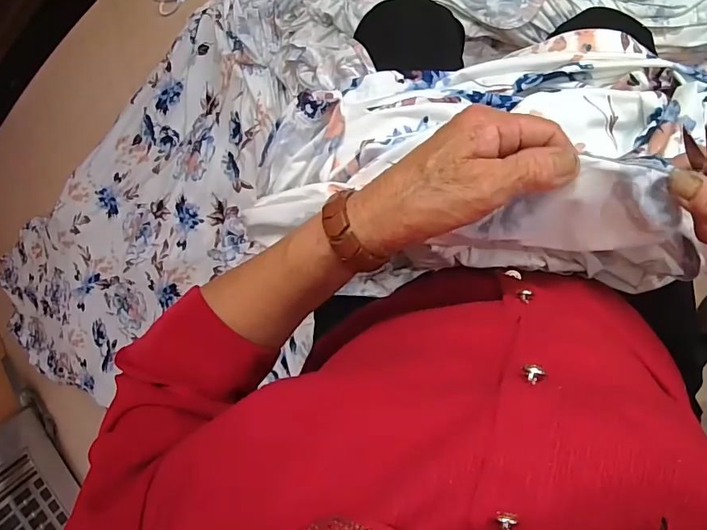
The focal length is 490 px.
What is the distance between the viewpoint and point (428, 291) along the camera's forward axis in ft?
1.19

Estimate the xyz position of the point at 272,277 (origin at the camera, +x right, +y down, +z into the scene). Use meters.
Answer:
(-0.045, 0.007, 0.267)

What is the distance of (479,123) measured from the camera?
0.737ft

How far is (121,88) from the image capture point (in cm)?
97.8

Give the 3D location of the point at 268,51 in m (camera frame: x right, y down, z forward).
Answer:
(-0.174, -0.366, 0.813)

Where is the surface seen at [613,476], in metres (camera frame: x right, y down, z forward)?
(0.092, 0.082, 0.154)

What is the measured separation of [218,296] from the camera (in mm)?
287

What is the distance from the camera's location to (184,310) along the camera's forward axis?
11.63 inches

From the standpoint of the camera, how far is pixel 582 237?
27.2 centimetres

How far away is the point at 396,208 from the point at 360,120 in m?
0.14

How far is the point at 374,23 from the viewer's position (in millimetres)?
422

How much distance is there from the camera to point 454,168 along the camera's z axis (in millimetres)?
222

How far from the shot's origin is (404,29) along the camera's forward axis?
41.4 centimetres
